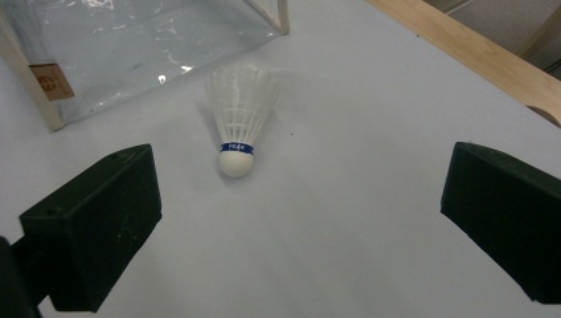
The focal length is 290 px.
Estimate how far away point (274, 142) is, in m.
0.248
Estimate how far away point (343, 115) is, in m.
0.265
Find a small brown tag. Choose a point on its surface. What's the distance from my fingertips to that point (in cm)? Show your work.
Where the fingertips would meet: at (302, 175), depth ≈ 11.2 cm
Small brown tag: at (45, 81), depth ≈ 21.5 cm
Ahead = object depth − fingertip depth = 21.5 − 11.2 = 10.3 cm
Right of the fingertips ≈ -18.5 cm
Down from the fingertips ≈ -6.5 cm
Total distance = √(ahead² + right² + down²) = √(10.3² + (-18.5)² + (-6.5)²) = 22.1 cm
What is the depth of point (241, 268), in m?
0.195
